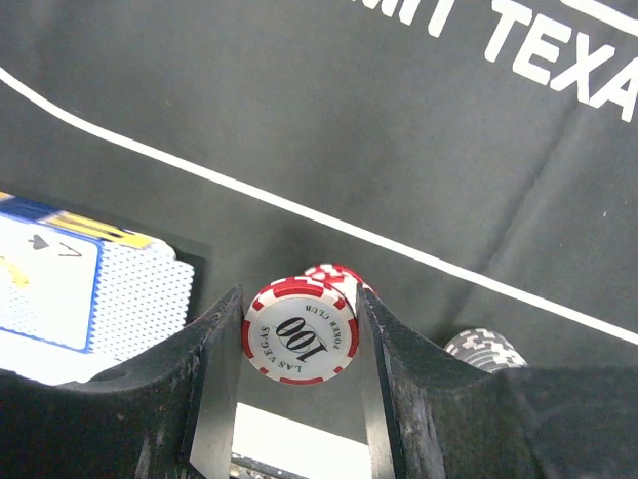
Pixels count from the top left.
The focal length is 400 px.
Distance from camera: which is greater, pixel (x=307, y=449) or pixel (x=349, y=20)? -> pixel (x=307, y=449)
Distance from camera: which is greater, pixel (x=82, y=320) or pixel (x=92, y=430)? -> pixel (x=82, y=320)
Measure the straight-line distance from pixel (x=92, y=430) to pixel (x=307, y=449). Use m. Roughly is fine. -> 0.22
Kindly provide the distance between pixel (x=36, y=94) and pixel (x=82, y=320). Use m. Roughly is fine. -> 0.11
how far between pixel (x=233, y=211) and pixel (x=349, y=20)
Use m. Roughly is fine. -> 0.10
